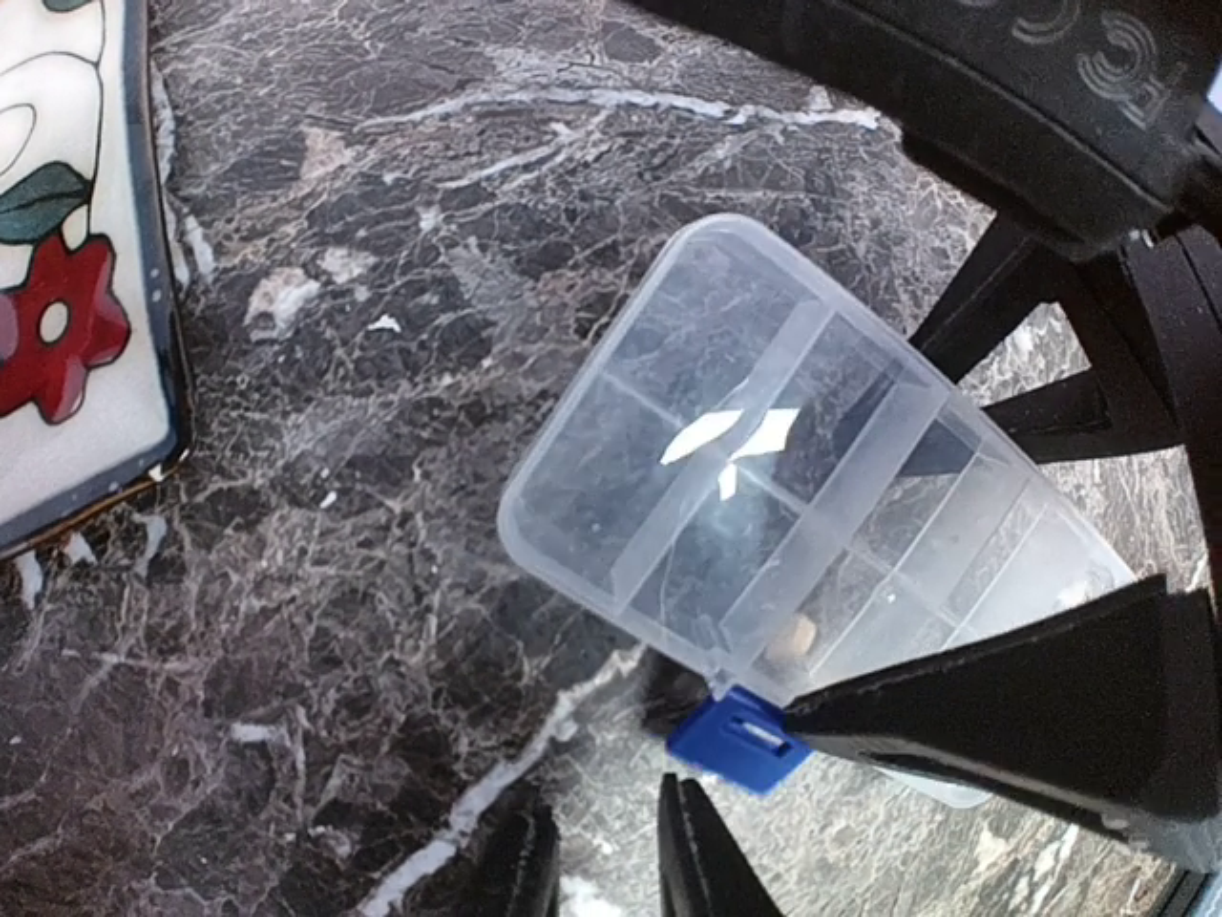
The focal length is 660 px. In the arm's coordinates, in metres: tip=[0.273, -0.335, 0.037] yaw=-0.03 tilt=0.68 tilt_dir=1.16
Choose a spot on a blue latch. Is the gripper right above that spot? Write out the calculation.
Blue latch: at (736, 740)
Spot straight below the gripper: (572, 771)
Error right in the picture ≈ 0.027 m
Error up in the picture ≈ 0.007 m
Picture right, in the arm's axes = (cos(yaw), sin(yaw)) = (cos(-0.03), sin(-0.03)) = (1.000, -0.030)
Picture up, in the arm's axes = (-sin(yaw), cos(yaw)) = (0.030, 1.000)
Move = error right · picture right + error up · picture up = 0.027 · (1.000, -0.030) + 0.007 · (0.030, 1.000) = (0.027, 0.006) m
Target = tip + move = (0.273, -0.335) + (0.027, 0.006) = (0.300, -0.329) m
Distance to move = √(0.027² + 0.006²) = 0.028 m
Lined up (within 0.02 m)? 0.028 ≥ 0.02, so no
